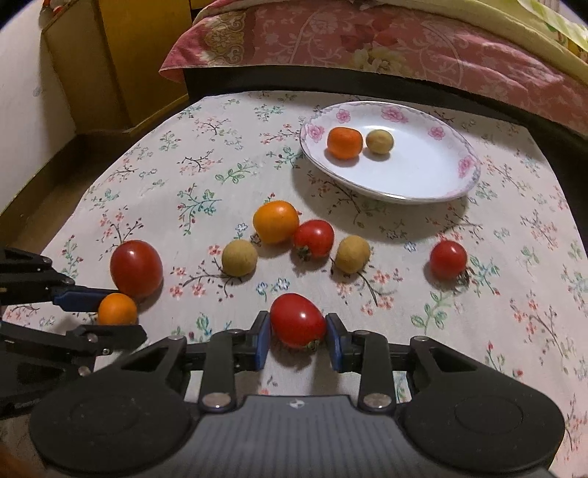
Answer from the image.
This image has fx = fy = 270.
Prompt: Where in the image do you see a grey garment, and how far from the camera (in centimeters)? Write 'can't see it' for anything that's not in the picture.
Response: can't see it

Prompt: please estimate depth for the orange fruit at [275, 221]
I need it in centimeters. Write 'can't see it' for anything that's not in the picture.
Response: Around 19.6 centimetres.

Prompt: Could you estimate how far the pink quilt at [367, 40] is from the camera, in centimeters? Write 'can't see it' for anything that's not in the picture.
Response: Around 28.6 centimetres.

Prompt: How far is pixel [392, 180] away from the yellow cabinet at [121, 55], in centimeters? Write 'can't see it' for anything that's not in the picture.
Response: Around 80.0 centimetres.

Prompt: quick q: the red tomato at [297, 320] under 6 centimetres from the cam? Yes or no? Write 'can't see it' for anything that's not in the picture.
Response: No.

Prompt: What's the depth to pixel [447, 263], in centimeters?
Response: Around 17.4 centimetres.

